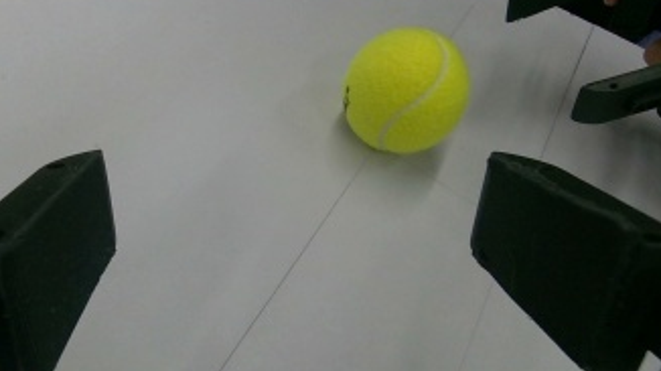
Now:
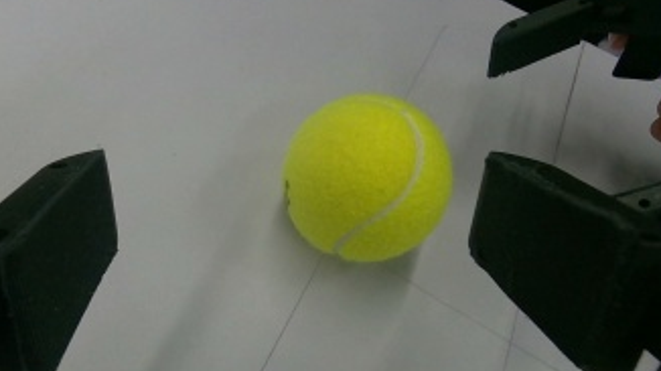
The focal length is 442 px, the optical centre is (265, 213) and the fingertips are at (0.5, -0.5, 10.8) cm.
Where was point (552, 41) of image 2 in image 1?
out of view
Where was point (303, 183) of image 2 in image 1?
[360, 83]
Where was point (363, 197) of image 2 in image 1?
[404, 88]
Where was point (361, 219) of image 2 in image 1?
[401, 106]
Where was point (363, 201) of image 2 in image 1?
[403, 92]
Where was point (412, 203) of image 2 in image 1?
[439, 95]
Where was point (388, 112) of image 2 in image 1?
[424, 34]
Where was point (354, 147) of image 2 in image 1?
[399, 54]
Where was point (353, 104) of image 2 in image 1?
[399, 29]
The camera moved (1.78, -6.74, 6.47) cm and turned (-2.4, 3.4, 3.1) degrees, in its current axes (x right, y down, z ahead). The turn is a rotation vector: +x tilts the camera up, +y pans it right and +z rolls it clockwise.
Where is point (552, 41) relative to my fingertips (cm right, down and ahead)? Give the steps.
Same point in image 1: out of view, so can't triangulate
Depth by eye ≈ 19.5 cm
Right of the camera ≈ 12.8 cm
Down from the camera ≈ -7.7 cm
From the fingertips = (right, down, depth) - fingertips = (12.8, -7.7, 19.5) - (0.5, -0.5, 10.8) = (12.3, -7.2, 8.7) cm
Would the fingertips close on that exact spot? no
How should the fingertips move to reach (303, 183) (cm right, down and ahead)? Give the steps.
Same point in image 1: (360, 83)
Lens distortion: small
Corrected for the turn = (360, 83) rotated by (2.4, -3.4, -3.1) degrees = (326, 60)
Disparity in y = 60 - 183 = -123 px
Pixels from centre = 60 - 213 = -153 px
Depth = (focal length × move down - pixels from centre × move ahead) / disparity = (442 × (-6.74) - (-153) × 6.47) / (-123) = (-2979.08 - (-989.91)) / (-123) = -1989.17 / (-123) = 16.2 cm
Right of the camera = (x - centre x) × depth / focal length = (303 - 265) × 16.2 / 442 = 1.4 cm
Down from the camera = (y - centre y) × depth / focal length = (183 - 213) × 16.2 / 442 = -1.1 cm
From the fingertips = (right, down, depth) - fingertips = (1.4, -1.1, 16.2) - (0.5, -0.5, 10.8) = (0.9, -0.6, 5.4) cm
Would the fingertips close on that exact spot? no
